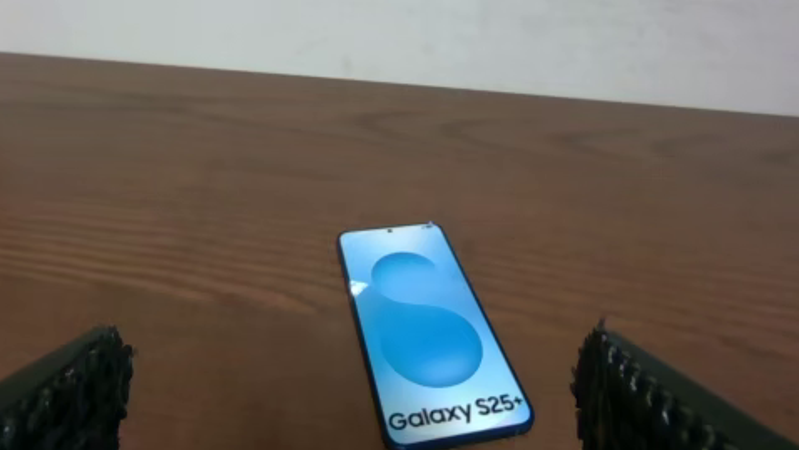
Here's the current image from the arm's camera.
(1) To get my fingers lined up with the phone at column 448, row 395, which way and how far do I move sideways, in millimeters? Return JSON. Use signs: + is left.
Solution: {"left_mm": -46}
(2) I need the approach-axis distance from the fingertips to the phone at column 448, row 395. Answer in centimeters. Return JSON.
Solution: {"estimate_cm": 12.1}
